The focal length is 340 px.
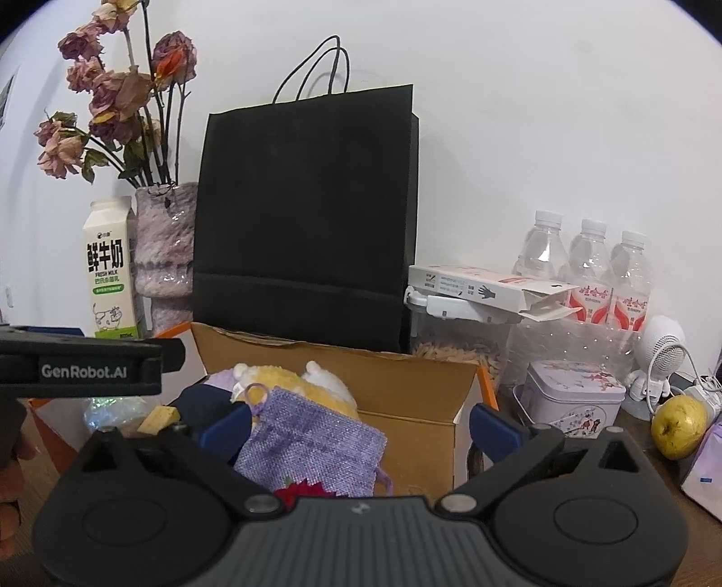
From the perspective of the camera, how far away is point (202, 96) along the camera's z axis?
410 millimetres

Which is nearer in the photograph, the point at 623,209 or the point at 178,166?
the point at 623,209

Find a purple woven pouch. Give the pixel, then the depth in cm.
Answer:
(312, 442), 20.5 cm

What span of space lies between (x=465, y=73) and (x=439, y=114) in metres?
0.073

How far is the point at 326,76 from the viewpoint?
0.365 meters

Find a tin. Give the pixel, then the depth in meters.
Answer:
[571,397], 0.266 meters

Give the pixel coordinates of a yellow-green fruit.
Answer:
(679,426)

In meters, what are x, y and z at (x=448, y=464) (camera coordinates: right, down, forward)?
(0.073, 0.118, 0.263)

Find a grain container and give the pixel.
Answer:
[455,347]

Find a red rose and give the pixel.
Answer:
(300, 490)

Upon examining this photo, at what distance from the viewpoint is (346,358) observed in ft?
1.050

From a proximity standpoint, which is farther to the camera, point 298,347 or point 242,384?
point 298,347

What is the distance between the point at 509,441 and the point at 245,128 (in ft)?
1.233

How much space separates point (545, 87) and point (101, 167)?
0.821 m

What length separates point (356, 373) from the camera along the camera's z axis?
1.056 feet

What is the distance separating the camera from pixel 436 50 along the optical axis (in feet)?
1.052

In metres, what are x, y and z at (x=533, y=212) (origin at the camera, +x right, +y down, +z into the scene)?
(0.209, -0.138, 0.357)

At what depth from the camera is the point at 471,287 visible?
286 millimetres

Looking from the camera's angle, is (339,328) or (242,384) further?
(339,328)

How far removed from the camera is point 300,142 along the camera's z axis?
297 mm

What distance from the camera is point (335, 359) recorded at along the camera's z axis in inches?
12.72

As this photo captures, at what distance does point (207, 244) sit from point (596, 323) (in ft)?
1.515
